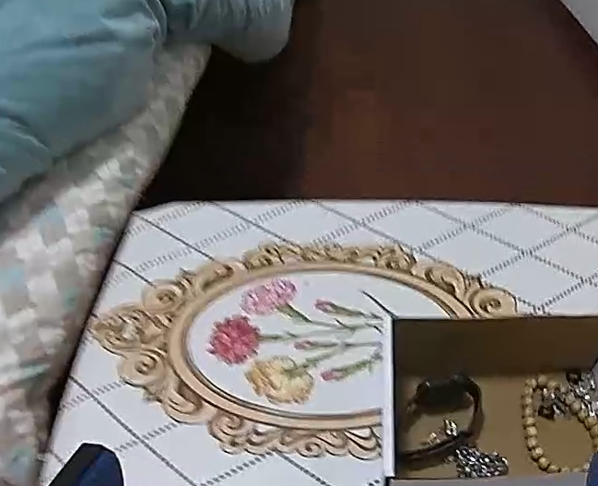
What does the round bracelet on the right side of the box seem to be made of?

Pale tan beads

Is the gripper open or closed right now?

It looks open

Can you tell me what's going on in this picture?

An open box holding a dark watch-like band and some jewelry sits on a white surface decorated with flowers in an ornate oval frame, next to some bedding and a dark brown surface.

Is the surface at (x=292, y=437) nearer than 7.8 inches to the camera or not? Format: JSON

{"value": false}

